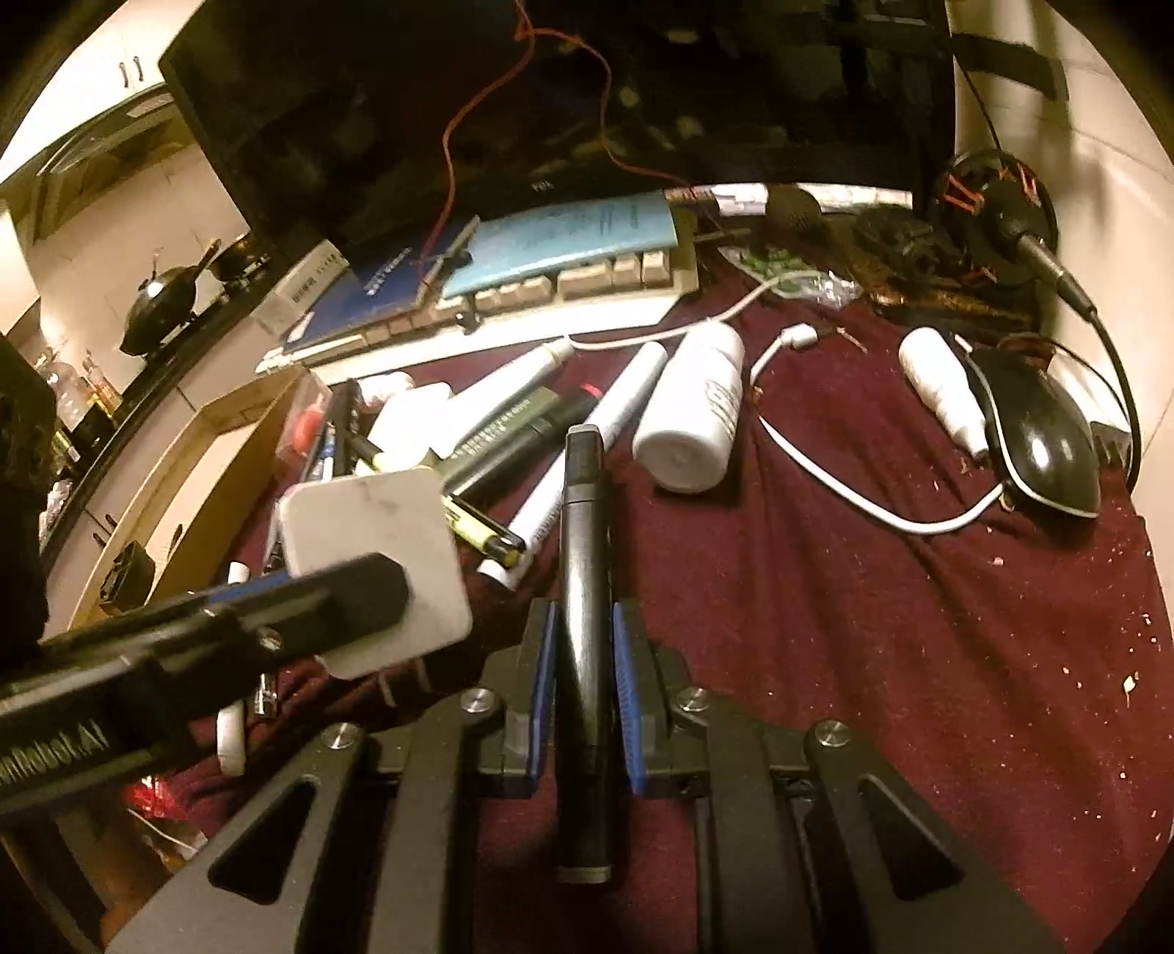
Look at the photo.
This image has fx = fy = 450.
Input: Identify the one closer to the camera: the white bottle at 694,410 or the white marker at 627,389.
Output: The white bottle.
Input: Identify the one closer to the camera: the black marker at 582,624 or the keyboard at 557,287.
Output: The black marker.
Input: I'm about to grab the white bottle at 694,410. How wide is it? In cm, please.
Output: 3.4 centimeters.
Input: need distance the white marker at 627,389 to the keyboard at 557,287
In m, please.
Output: 0.138 meters.
